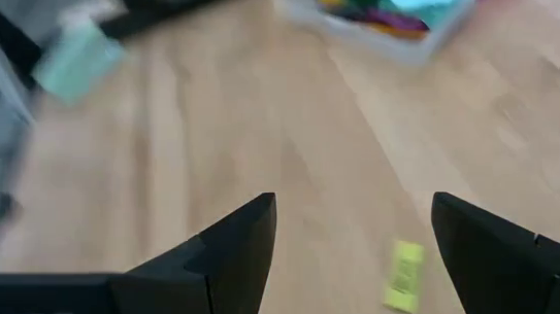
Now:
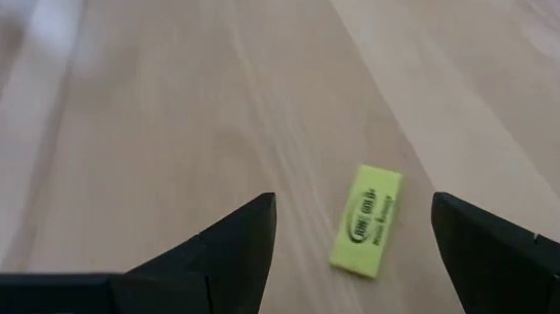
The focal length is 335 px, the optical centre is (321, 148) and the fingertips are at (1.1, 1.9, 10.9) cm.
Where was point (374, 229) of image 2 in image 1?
[410, 283]
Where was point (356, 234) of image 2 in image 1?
[399, 286]
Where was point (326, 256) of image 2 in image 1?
[382, 300]
